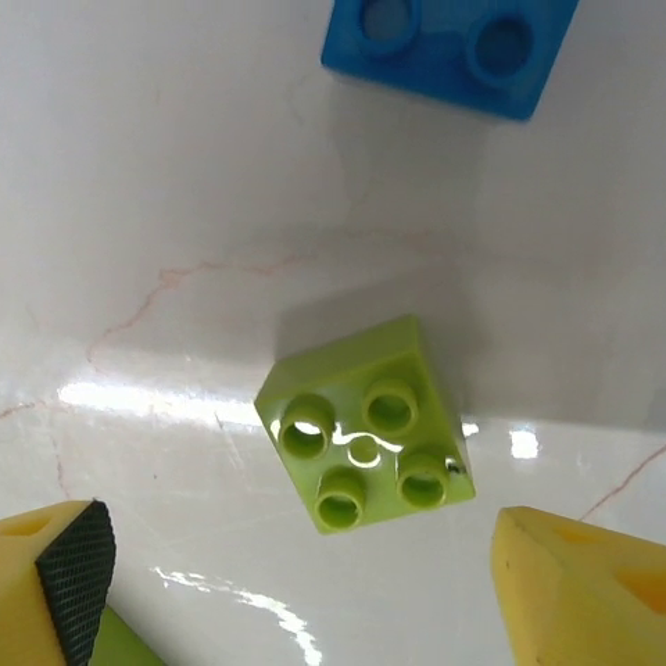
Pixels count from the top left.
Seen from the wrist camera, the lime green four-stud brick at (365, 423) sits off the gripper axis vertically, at 0.6 in up.
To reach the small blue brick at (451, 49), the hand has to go right.
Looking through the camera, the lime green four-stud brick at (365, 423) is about 3.8 in away.
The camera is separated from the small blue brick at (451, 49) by 2.9 in.
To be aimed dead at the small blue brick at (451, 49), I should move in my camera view up.
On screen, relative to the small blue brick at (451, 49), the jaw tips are lower.
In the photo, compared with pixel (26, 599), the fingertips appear higher.
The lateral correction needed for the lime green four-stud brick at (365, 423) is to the right.
